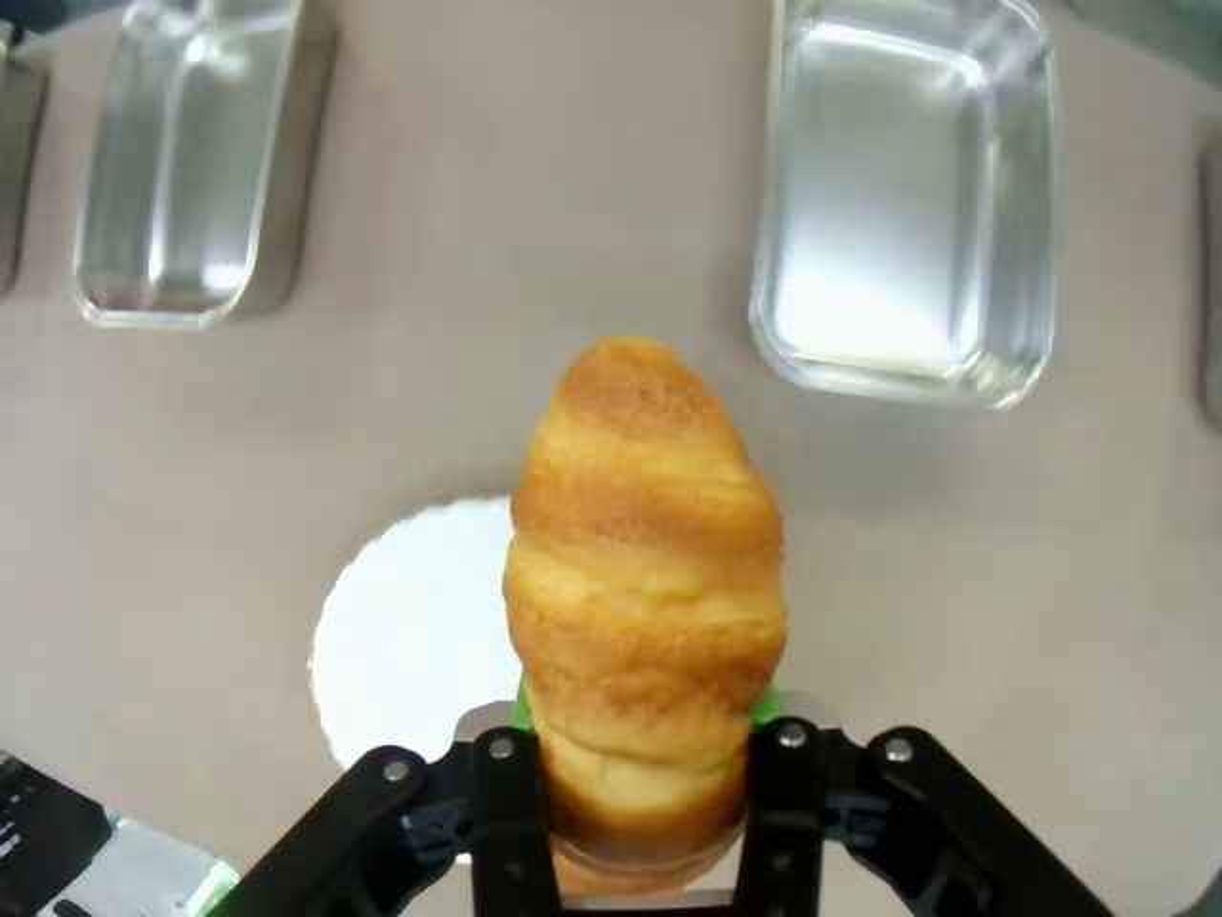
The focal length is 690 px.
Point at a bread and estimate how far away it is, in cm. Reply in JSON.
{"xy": [648, 575], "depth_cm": 10.3}
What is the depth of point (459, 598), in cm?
32.7
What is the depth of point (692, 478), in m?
0.106
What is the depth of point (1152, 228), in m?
0.271
